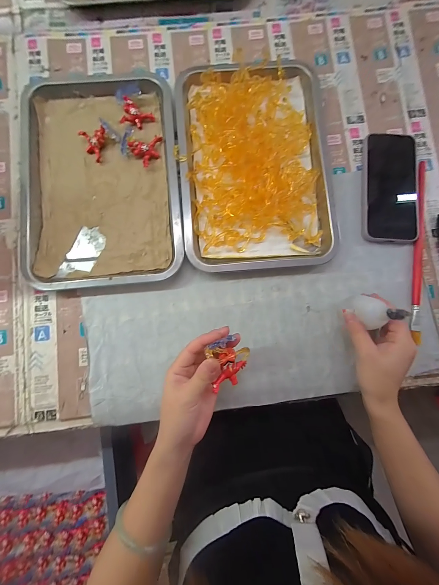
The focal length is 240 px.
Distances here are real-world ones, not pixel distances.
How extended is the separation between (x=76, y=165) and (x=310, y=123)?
35.4 cm

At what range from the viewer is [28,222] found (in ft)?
1.05

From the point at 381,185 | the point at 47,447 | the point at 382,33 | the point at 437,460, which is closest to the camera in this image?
the point at 381,185

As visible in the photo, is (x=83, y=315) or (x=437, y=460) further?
(x=437, y=460)

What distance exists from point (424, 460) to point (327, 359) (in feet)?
0.46

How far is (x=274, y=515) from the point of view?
0.847 ft

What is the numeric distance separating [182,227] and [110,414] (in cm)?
26.6

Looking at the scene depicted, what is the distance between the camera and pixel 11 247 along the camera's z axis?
334 mm

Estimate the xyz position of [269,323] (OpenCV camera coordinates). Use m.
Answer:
(0.069, 0.043, 0.332)

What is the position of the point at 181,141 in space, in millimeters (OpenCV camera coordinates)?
(-55, -216, 342)

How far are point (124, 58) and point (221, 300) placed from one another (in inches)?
16.26

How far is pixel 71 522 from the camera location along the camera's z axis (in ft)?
1.75

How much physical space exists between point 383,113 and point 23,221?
0.56 m

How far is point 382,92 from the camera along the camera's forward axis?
0.38 m

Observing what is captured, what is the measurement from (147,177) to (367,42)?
16.53 inches

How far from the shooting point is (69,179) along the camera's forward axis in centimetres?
34.9

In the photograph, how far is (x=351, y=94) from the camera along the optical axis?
37.6 centimetres

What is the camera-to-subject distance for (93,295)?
331 mm

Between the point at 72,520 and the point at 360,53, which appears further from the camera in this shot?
the point at 72,520

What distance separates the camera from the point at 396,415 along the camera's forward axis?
0.27m

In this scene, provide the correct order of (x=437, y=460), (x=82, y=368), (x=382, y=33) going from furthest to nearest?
(x=437, y=460) → (x=382, y=33) → (x=82, y=368)

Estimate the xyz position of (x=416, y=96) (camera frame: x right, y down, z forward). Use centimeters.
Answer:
(31.3, -31.2, 37.9)

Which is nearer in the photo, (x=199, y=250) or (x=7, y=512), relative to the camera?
(x=199, y=250)
